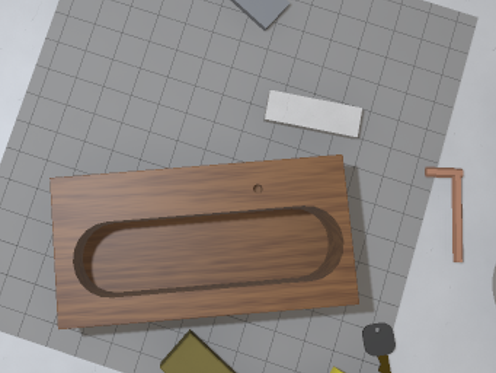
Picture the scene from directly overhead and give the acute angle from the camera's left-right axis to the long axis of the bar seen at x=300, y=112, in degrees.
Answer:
11 degrees
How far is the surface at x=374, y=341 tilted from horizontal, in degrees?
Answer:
0 degrees
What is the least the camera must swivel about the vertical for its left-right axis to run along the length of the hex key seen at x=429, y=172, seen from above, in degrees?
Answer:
88 degrees
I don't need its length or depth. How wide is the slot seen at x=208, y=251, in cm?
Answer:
5.0 centimetres
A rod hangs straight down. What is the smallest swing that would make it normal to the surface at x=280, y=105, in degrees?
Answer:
0 degrees
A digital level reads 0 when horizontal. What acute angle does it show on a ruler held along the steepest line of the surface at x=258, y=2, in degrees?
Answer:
0 degrees
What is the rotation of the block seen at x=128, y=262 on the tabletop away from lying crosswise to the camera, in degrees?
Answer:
5 degrees
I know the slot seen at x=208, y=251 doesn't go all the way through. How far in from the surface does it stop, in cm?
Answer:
5.6 centimetres
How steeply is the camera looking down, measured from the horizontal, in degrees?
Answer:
84 degrees
